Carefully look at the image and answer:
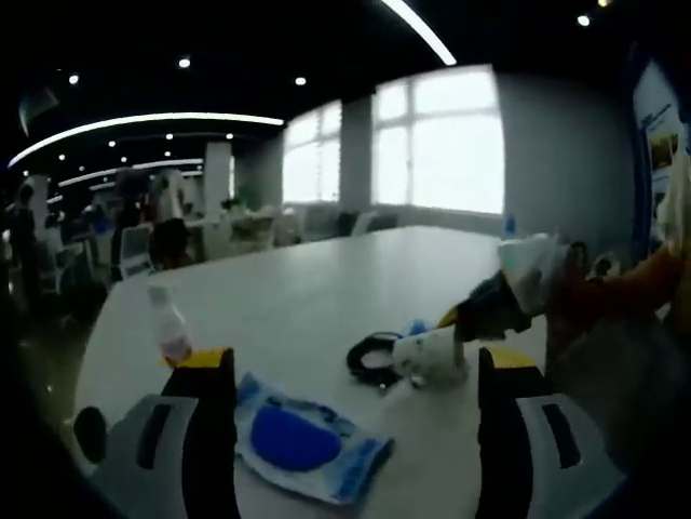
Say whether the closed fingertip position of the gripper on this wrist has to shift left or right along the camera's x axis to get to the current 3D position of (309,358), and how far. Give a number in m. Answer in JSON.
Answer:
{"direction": "left", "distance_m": 0.076}

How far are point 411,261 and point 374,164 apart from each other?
2312 millimetres

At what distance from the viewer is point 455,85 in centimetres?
196.5

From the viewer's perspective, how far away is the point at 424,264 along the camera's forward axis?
0.920 metres

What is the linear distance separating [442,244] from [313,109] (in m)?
3.643

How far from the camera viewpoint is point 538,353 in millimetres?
311

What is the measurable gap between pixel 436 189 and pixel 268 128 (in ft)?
14.074

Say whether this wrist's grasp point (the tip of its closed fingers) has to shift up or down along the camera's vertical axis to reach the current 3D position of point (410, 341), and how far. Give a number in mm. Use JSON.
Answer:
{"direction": "down", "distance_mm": 58}

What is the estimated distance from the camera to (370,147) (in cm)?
289.6

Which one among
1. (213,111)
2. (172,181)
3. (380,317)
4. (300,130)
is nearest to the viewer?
(380,317)

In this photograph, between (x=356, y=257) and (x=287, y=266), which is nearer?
(x=287, y=266)

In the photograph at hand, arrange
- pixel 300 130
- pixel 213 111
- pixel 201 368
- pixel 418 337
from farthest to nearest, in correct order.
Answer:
pixel 300 130
pixel 213 111
pixel 418 337
pixel 201 368

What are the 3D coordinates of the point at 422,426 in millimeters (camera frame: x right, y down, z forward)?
(84, 217, 218)

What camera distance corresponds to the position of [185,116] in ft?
8.128

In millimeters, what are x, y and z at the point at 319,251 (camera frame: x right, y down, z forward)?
(-176, -8, 1105)

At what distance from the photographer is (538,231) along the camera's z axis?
1.700 m

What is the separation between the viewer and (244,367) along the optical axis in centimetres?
31.6

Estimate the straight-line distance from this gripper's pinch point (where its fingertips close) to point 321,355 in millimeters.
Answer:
283

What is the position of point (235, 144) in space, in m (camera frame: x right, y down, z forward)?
(-3.242, -2.947, 5.124)

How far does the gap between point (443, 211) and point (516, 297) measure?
2481 mm

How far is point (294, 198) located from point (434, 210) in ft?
9.134

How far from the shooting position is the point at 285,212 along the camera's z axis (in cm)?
323.0

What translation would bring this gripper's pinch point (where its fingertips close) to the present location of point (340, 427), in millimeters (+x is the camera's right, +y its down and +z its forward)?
(-15, 158, 92)

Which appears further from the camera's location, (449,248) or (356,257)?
(449,248)

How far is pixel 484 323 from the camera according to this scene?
223mm

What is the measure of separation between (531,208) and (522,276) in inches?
89.10

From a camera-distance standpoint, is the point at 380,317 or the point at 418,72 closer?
the point at 380,317
